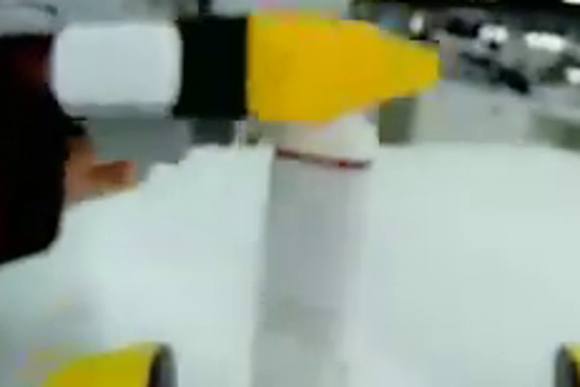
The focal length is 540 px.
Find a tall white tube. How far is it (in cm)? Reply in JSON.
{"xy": [315, 232], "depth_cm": 14.4}
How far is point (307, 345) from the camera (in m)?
0.149
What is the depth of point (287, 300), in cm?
14.8
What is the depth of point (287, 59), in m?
0.128
